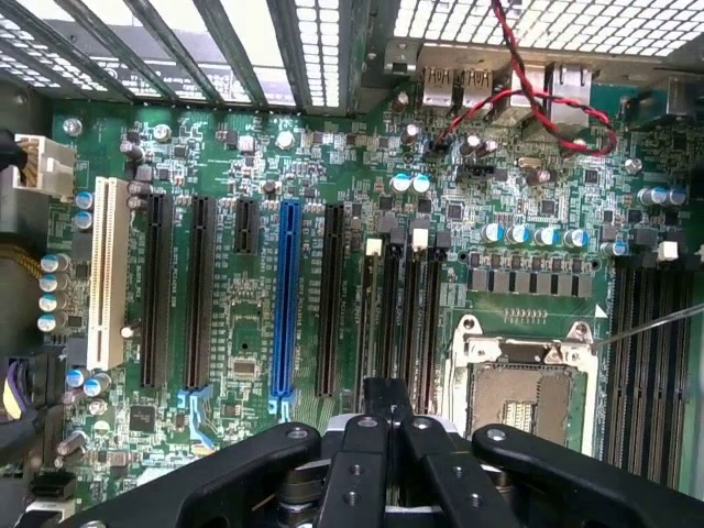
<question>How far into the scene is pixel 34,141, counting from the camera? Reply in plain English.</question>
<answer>It's 17.7 centimetres away.</answer>
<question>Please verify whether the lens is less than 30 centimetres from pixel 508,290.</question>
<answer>Yes</answer>
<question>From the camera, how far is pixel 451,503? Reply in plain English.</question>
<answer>7.5 centimetres, roughly.</answer>
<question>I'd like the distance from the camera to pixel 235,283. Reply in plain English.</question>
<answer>I'd estimate 20.6 centimetres.</answer>
